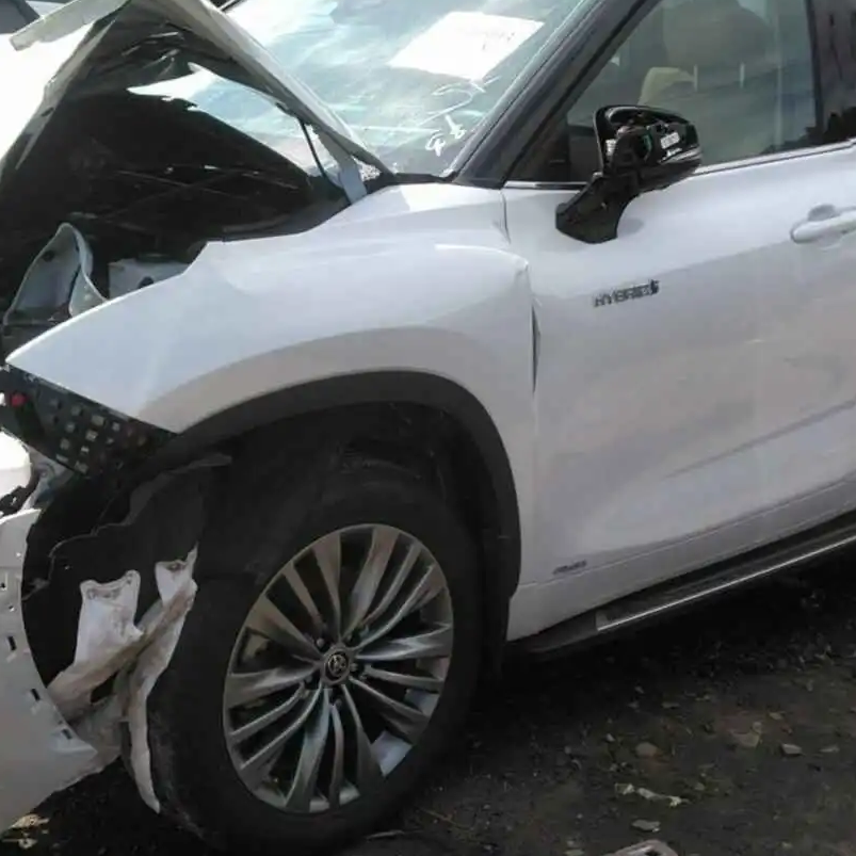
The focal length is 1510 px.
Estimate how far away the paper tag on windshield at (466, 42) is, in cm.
364.5
